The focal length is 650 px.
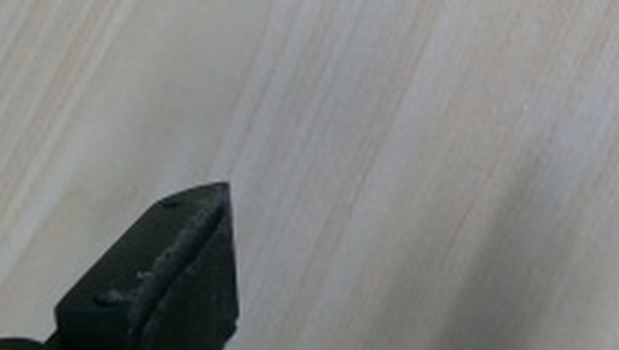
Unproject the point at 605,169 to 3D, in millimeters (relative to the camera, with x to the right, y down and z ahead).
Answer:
(68, -1, 143)

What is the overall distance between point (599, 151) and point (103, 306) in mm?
117

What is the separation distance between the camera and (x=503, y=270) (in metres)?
0.145

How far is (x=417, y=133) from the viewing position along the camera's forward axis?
0.154 meters

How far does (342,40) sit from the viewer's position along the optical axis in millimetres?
161

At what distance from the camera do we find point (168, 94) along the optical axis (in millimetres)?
170

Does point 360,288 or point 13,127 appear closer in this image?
point 360,288

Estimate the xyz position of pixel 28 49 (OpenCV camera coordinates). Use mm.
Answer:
(-73, -33, 181)

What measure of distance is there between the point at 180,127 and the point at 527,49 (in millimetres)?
88

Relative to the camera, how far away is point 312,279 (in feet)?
0.506

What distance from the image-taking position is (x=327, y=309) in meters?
0.153

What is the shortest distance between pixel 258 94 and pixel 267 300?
0.051 m

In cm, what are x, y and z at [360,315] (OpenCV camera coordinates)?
(1.2, 3.3, 15.1)

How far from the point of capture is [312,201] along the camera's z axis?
15.7 cm

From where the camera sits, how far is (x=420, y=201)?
0.151 meters

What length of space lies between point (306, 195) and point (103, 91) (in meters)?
0.060

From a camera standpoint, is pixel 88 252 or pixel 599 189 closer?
pixel 599 189

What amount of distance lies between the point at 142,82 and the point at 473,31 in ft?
0.278

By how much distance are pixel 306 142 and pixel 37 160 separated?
0.070 meters

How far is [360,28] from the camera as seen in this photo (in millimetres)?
161

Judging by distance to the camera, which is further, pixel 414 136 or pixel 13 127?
pixel 13 127
